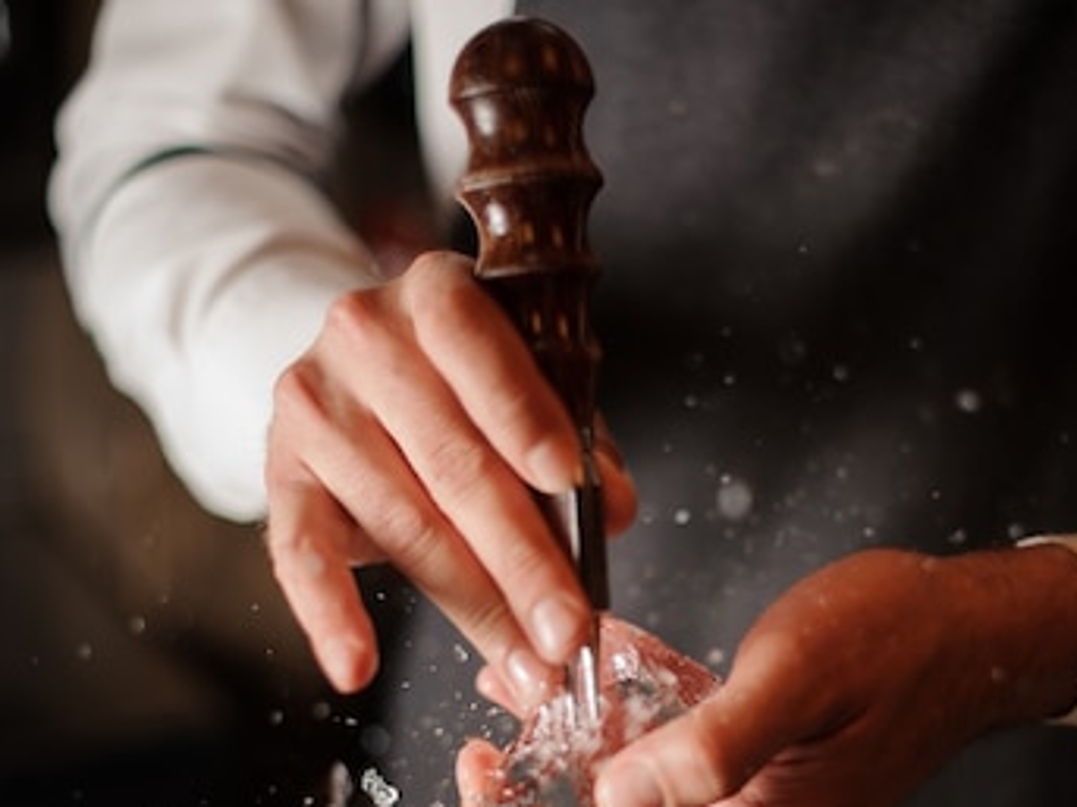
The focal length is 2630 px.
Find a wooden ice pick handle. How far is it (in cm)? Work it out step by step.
Position in the image: (538, 221)
Edge pixels: (507, 20), (595, 604)
Size in the image = sqrt((595 - 507)^2 + (604 - 20)^2) = 591 px
Actual size: about 14.0 cm
Distance = focal length * actual size / size in the image = 2630 * 14.0 / 591 = 62.3 cm
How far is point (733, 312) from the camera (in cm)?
72.5
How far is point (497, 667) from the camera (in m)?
0.652
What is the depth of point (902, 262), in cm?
74.6
